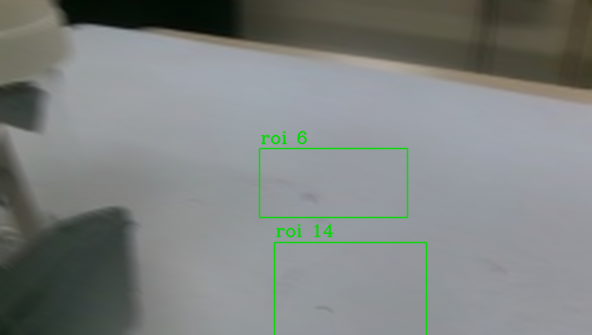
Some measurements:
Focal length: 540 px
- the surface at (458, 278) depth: 219 mm
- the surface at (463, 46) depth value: 1530 mm
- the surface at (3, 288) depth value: 69 mm
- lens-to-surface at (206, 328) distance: 201 mm
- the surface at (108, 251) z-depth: 84 mm
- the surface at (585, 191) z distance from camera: 279 mm
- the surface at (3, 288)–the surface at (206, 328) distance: 140 mm
